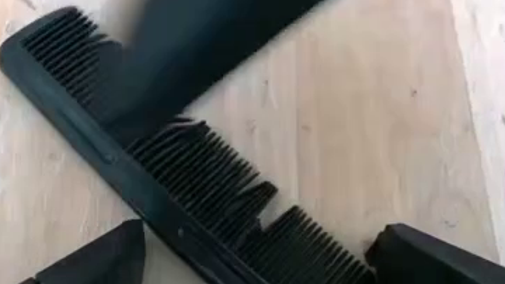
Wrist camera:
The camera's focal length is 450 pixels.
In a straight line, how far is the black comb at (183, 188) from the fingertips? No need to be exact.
2cm
